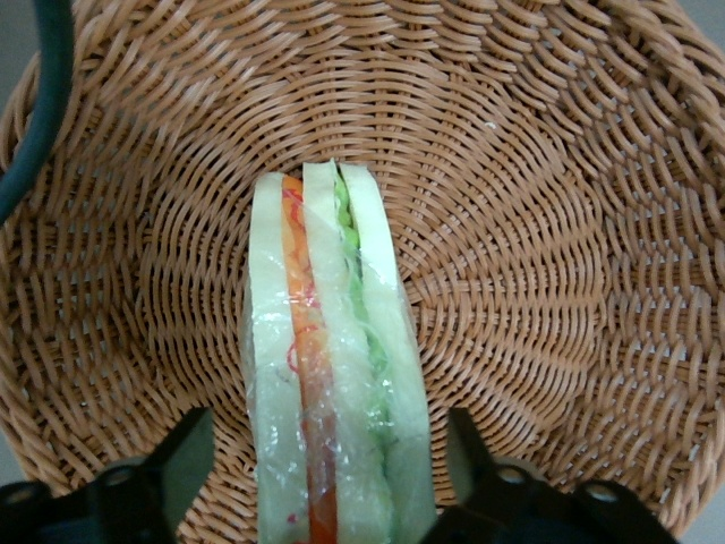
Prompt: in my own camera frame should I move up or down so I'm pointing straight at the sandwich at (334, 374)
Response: Up.

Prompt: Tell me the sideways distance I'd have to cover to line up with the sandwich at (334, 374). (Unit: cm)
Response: 0.3 cm right.

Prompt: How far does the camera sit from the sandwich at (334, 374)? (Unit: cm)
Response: Approx. 12.7 cm.

